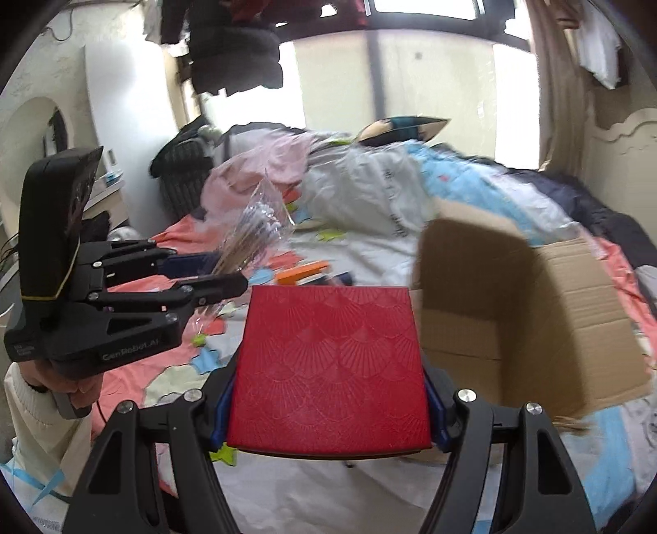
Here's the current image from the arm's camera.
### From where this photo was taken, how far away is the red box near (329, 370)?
roughly 79 millimetres

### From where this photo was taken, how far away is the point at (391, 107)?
roughly 1112 millimetres

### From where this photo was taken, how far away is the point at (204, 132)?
roughly 924 millimetres

